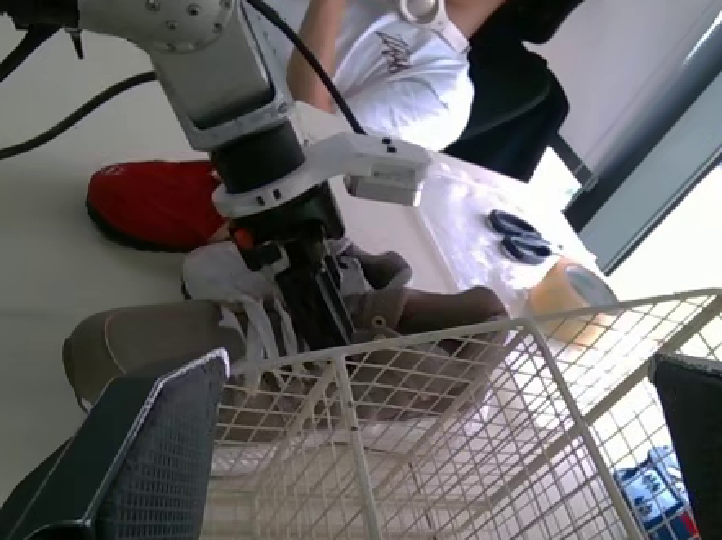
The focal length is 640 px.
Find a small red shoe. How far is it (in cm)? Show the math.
Pixel: (151, 204)
Opposite edges: (155, 161), (157, 249)
Span in pixels = √((157 - 155)² + (249 - 161)²) = 88 px
Actual span ≈ 6.1 cm
Depth = focal length × actual span / span in pixels = 640 × 6.1 / 88 = 44.4 cm
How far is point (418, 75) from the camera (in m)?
0.99
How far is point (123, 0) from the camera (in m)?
0.27
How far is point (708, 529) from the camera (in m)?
0.09
